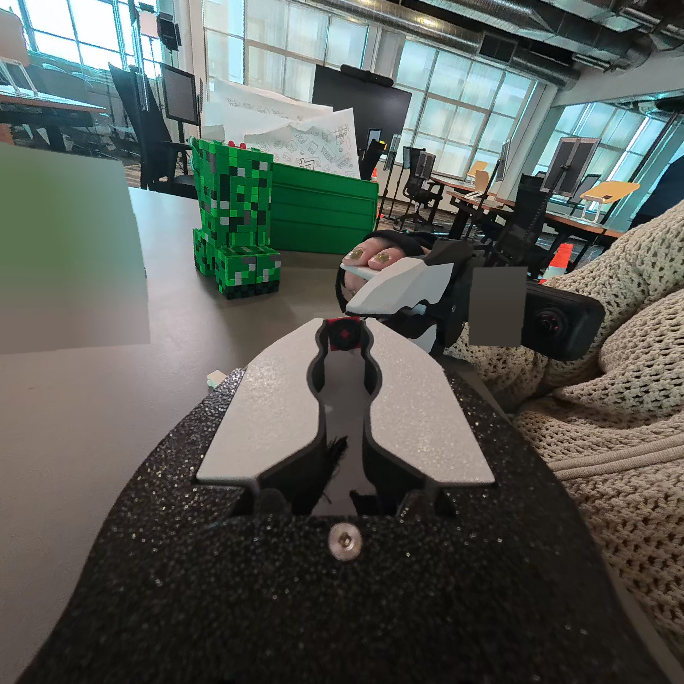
**Which of the green plastic bin located at column 325, row 214 or the grey tabletop located at column 92, row 425 is the shorter distance from the camera? Reply in plain English.**
The grey tabletop sits closer.

**Estimate the distance from the camera to the surface at column 649, row 331. Reply in plain English.**
I'd say 23.7 centimeters.

**How far into the scene is the surface at column 393, row 454, counting from the camera? Reply in plain English.**
Maybe 6.8 centimeters.

**How far apart, point to point, are the grey tabletop located at column 92, row 425 and the green plastic bin located at column 325, row 214? Reply in plain English.**
That's roughly 42.1 centimeters.

**distance camera the surface at column 373, row 627
Reply in plain English.**
I'd say 4.1 centimeters.

**Work out how far the surface at column 612, row 16 is from the camera's viewpoint. Reply in plain English.**
344.1 centimeters or so.

